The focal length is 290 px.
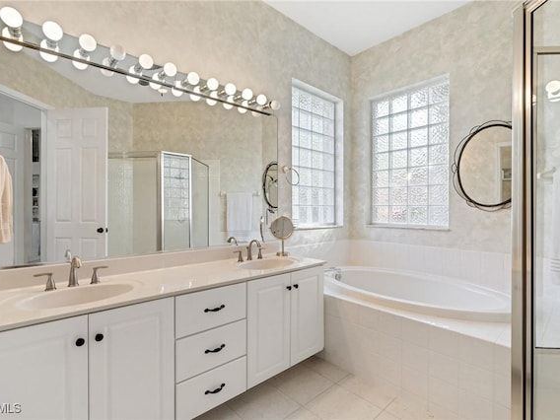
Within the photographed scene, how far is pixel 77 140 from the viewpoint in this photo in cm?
159

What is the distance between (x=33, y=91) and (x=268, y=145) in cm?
164

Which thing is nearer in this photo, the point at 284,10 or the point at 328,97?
the point at 284,10

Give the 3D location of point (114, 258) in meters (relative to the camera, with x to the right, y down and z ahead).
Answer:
(-0.97, 0.29, 1.68)

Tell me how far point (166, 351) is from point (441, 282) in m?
2.41

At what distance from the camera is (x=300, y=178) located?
306 cm

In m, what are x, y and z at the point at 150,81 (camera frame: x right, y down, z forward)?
(-0.85, -0.84, 1.89)

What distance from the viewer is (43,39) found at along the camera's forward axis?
1504 millimetres

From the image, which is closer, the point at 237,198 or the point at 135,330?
the point at 135,330

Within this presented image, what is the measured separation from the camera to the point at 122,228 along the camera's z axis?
1.75 metres

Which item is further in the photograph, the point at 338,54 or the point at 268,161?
the point at 338,54

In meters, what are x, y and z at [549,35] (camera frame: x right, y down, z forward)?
(1.14, -0.74, 1.29)

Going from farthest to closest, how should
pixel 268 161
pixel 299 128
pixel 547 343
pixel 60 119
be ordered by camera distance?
pixel 299 128 → pixel 268 161 → pixel 60 119 → pixel 547 343

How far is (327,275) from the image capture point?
2.90 m

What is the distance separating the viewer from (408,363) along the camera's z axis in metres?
1.85

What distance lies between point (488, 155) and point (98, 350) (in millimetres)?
3045

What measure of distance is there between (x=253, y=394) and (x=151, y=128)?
1853 millimetres

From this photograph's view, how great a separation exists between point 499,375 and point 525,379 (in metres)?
0.47

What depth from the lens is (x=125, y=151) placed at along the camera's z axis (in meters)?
1.78

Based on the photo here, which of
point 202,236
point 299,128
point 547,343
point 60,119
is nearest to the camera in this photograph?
point 547,343

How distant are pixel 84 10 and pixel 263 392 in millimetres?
2581

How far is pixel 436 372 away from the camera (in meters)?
1.74

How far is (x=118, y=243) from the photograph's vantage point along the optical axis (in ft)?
5.66
